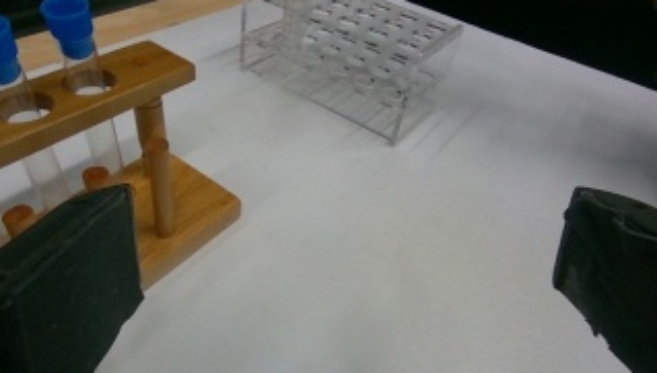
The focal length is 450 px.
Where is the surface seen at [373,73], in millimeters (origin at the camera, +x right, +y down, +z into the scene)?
(32, -80, 320)

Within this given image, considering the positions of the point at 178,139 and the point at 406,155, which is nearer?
the point at 178,139

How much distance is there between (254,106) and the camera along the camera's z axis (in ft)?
1.149

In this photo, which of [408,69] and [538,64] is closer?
[408,69]

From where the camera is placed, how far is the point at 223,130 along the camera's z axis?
320 millimetres

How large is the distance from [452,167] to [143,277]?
0.224 metres

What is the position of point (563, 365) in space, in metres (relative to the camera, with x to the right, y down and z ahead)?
(0.115, 0.088, 0.224)

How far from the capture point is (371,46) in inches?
12.00

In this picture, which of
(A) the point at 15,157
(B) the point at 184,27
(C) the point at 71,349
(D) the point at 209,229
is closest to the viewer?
(C) the point at 71,349

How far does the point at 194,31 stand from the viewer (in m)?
0.431

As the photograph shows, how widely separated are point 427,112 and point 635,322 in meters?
0.322

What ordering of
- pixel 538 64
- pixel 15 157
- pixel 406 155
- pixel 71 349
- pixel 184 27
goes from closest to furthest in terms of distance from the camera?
pixel 71 349 → pixel 15 157 → pixel 406 155 → pixel 184 27 → pixel 538 64

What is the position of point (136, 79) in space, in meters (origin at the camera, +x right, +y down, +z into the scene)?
(-0.086, -0.048, 0.197)

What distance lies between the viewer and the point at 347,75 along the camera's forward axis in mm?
339

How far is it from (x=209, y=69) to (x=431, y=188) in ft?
0.703

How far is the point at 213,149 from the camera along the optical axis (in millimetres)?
303

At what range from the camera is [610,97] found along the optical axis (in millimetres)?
458

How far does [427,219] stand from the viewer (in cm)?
28.7

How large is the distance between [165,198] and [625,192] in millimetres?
326

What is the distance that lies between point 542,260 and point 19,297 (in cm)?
27.9

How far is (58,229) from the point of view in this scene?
2.70 inches

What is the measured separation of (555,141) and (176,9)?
1.382 feet

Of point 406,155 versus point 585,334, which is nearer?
point 585,334
